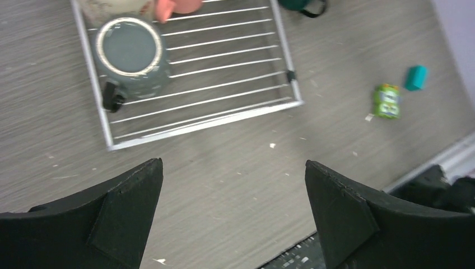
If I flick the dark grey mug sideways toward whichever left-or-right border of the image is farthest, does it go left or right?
right
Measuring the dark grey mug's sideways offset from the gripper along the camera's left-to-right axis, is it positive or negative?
negative
